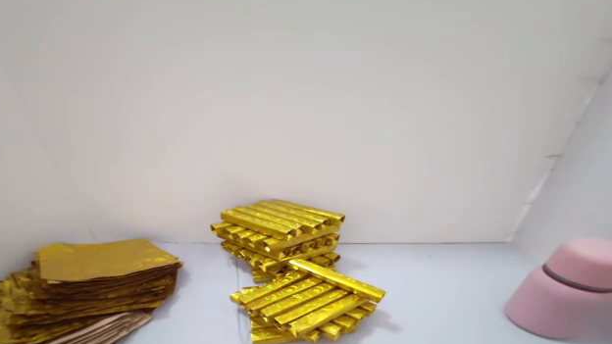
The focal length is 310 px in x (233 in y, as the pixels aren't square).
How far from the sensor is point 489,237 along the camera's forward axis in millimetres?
635

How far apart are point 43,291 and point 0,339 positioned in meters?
0.075

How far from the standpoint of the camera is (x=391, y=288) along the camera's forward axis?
1.476ft

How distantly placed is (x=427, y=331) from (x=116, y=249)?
0.495 meters

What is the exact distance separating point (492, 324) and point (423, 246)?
228mm

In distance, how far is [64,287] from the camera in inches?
12.55

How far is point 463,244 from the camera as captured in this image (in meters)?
0.607

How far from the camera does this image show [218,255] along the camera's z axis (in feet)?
1.705

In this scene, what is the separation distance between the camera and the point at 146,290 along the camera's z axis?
0.369 m

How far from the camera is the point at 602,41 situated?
0.537 m

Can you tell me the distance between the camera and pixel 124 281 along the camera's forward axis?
36.6 cm

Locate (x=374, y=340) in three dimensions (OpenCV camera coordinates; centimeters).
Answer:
(8.8, 27.8, 33.3)

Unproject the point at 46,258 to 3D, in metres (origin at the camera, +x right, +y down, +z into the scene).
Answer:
(-0.378, 0.163, 0.384)

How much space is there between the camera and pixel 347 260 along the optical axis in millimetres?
531

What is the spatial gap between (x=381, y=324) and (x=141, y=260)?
370mm

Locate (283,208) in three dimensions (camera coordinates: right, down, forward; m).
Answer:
(-0.037, 0.082, 0.498)

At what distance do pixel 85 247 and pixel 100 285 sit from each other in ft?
0.451
